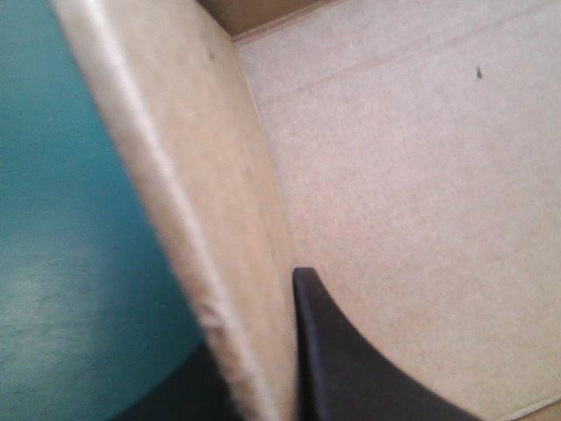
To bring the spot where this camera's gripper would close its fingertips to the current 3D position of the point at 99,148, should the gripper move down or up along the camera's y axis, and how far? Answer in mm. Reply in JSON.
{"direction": "up", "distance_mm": 52}

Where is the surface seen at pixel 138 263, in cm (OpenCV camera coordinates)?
(-6.9, 3.8, 21.8)

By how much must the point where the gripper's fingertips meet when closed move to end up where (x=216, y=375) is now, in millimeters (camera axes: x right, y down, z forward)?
(-11, -1, -50)

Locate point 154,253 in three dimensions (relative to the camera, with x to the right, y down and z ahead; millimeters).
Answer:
(-62, 33, 219)

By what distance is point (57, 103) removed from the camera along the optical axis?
0.224 m

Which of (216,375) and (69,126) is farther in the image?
(69,126)

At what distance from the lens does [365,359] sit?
74 mm

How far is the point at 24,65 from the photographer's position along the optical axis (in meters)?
0.223

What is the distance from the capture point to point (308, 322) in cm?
8.8

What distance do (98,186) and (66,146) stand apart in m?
0.026

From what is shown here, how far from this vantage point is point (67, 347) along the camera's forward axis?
0.696 feet

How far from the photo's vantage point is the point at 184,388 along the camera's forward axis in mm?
67

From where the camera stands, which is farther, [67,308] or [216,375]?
[67,308]

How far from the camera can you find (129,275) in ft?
0.714

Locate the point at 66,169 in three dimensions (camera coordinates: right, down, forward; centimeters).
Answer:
(-10.6, -1.0, 22.1)

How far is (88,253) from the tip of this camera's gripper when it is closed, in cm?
13.6

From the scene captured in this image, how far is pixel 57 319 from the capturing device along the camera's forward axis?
213 millimetres

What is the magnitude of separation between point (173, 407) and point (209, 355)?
14mm

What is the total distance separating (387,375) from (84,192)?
0.192m

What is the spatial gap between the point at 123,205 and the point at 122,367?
0.260 ft

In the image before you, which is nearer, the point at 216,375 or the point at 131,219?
the point at 216,375

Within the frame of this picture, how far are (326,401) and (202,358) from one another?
25 mm

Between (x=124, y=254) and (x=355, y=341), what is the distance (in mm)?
165

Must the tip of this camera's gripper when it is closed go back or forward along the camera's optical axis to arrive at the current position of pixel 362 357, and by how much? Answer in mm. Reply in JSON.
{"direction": "back", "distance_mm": 45}

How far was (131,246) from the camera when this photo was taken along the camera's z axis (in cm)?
21.9
